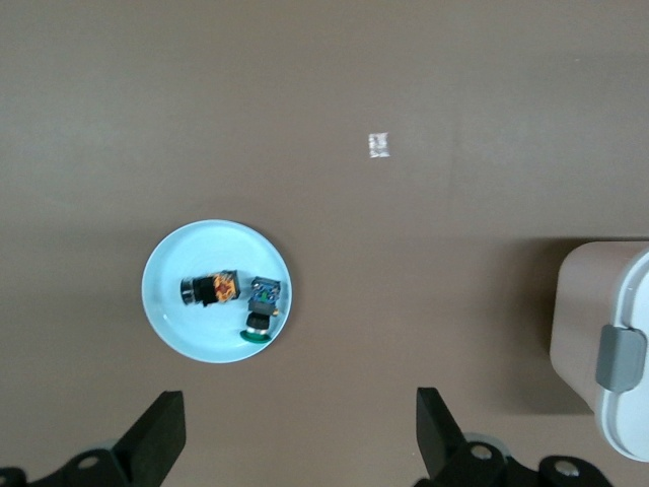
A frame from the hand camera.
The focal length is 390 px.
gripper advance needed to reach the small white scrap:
34 cm
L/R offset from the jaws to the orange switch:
left: 13 cm
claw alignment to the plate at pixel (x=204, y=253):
left: 15 cm / up: 3 cm
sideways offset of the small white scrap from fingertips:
right: 7 cm
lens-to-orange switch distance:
48 cm
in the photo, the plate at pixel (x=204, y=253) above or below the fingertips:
above
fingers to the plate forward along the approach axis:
34 cm
